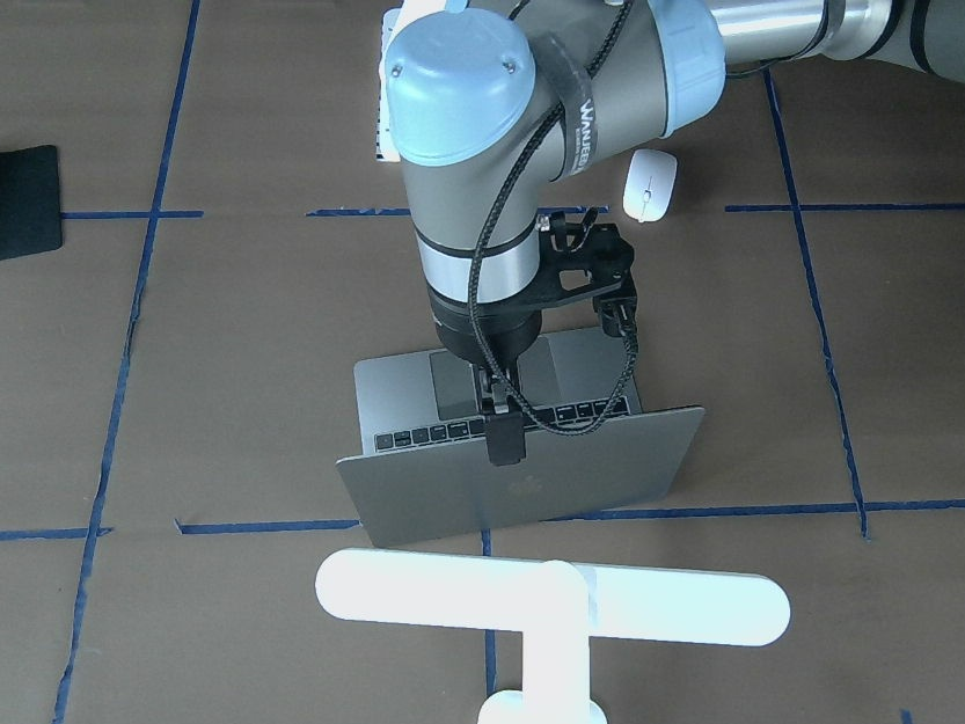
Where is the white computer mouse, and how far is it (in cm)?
(651, 173), 100.7 cm
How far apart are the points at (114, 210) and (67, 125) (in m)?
0.155
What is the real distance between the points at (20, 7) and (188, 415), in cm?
70.1
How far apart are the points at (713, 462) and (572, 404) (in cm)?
16.6
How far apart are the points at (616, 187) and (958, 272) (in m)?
0.439
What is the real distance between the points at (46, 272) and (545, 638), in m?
0.815
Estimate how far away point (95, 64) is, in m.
1.068
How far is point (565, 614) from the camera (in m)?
0.448
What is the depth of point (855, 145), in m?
1.067
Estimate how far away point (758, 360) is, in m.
0.927
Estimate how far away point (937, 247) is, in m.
1.011
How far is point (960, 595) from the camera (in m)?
0.820
